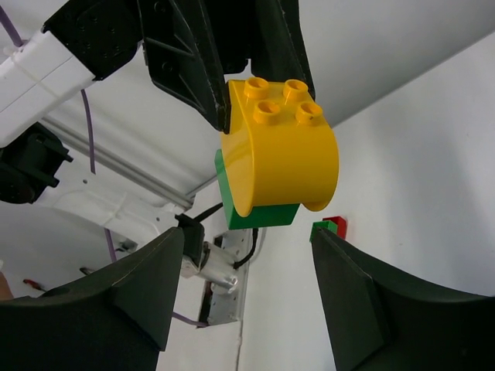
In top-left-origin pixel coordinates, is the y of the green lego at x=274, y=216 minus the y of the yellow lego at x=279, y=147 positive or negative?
positive
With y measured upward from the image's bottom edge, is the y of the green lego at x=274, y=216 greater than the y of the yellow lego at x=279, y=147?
no
